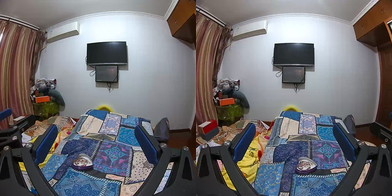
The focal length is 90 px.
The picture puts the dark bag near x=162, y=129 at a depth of 1.3 m.
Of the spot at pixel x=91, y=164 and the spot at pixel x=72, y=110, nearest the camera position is the spot at pixel x=91, y=164.
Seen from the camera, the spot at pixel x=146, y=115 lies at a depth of 1.6 m.
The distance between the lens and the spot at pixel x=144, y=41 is 1.3 m.
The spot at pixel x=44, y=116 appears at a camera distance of 1.6 m.
